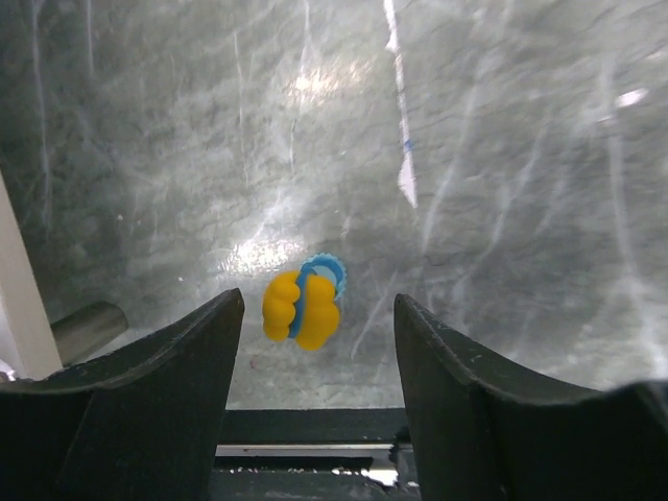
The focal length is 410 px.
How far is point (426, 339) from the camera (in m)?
0.098
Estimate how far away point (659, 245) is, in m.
0.165
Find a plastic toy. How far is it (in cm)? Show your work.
Location: (300, 310)
Endpoints: (265, 293), (336, 305)
Apparent size = sqrt((336 - 265)^2 + (305 - 293)^2) = 72 px
Physical size: about 2.7 cm
Distance from the camera = focal length * physical size / apparent size = 410 * 2.7 / 72 = 15.4 cm
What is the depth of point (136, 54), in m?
0.186
